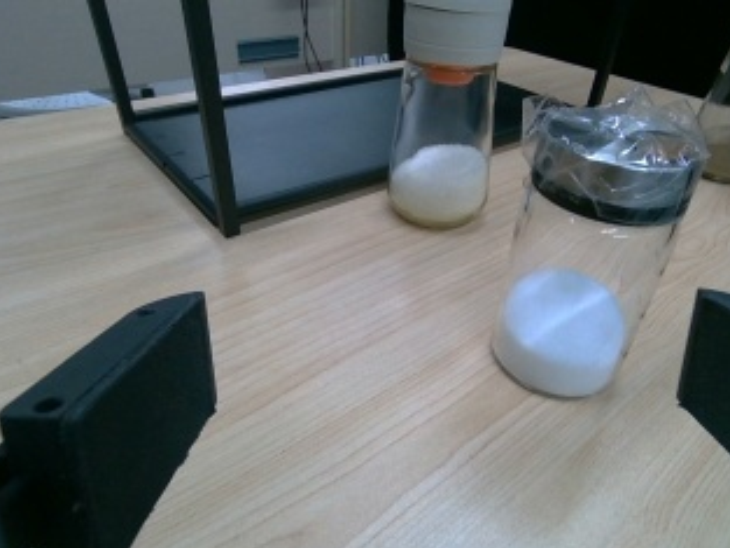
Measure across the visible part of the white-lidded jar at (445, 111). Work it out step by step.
Physical size ≈ 5.4 cm
Opposite edges: (400, 107), (493, 116)
Size in pixels = sqrt((493 - 400)^2 + (116 - 107)^2) = 93 px
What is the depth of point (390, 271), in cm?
28.8
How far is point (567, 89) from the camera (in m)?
0.595
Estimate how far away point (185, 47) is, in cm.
148.8
